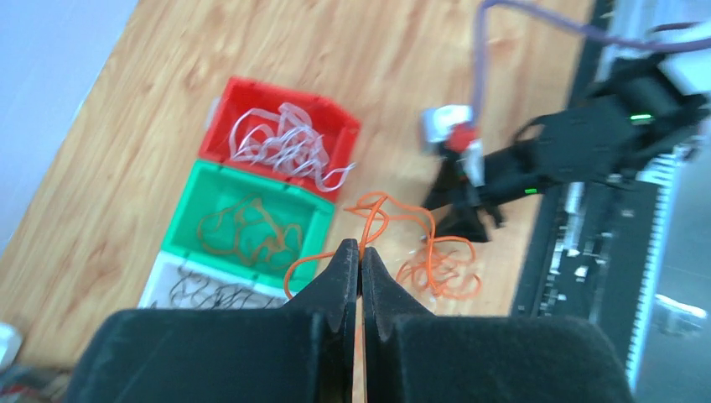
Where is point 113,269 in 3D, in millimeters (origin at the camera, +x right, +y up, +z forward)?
(-354, -91, 510)

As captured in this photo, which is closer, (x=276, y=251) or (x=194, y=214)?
(x=194, y=214)

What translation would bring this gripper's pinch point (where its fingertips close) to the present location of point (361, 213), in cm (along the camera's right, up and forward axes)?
(0.1, 0.7, 35.8)

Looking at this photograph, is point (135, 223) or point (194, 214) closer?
point (194, 214)

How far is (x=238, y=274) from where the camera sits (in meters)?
0.422

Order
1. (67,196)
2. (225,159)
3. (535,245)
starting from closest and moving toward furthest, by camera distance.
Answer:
(225,159) → (535,245) → (67,196)

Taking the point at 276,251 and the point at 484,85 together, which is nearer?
the point at 276,251

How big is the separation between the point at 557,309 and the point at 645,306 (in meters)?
0.113

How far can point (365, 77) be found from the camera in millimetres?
553

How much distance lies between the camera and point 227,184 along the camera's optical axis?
49.9 cm

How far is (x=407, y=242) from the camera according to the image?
50.0 cm

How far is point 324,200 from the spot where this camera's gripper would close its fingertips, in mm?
326

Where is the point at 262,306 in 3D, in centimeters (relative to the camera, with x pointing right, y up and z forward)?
(-13.3, -13.5, 48.6)

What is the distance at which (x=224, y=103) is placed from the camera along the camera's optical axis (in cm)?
47.1

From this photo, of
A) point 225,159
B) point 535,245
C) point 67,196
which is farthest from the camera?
point 67,196

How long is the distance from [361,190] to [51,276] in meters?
0.461

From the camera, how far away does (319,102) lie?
0.465 m

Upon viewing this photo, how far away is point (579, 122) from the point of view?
10.86 inches

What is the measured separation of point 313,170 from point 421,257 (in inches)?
7.38

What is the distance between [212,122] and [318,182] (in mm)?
156

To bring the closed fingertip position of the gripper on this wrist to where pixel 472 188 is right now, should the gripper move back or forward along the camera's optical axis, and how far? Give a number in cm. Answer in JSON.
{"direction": "forward", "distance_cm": 20.7}

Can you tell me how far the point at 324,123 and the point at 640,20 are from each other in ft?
1.669

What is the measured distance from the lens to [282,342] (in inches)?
1.28

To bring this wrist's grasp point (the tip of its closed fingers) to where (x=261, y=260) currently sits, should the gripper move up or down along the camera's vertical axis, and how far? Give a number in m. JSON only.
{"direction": "down", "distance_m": 0.058}

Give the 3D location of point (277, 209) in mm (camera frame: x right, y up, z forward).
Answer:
(-119, -6, 516)

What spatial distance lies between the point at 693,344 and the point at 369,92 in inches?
21.46

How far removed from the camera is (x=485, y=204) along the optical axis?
37.2 cm
